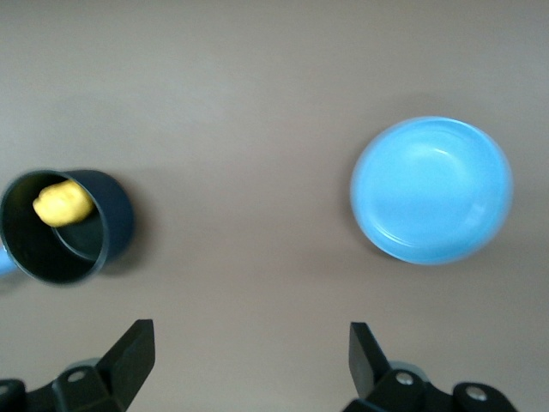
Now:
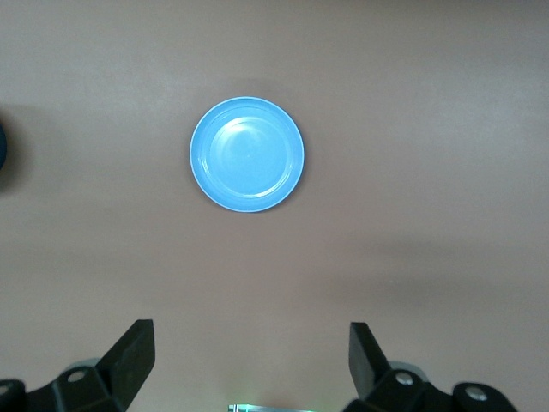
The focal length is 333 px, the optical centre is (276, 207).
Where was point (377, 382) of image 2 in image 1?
on the gripper
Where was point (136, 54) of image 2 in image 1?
[272, 86]
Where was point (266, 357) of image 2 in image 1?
out of view
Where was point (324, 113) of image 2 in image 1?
[531, 122]
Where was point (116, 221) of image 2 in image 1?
[263, 289]
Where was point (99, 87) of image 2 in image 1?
[230, 132]
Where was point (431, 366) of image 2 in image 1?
out of view
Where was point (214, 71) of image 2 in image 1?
[373, 91]
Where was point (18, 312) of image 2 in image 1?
[162, 396]
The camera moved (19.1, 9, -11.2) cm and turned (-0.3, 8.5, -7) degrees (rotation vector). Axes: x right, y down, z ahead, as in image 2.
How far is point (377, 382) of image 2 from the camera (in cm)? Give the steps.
Same point in image 1: it moves with the camera, so can't triangulate
Depth ≈ 11.1 cm
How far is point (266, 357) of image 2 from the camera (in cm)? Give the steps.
Same point in image 1: out of view, so can't triangulate
Depth ≈ 66.2 cm
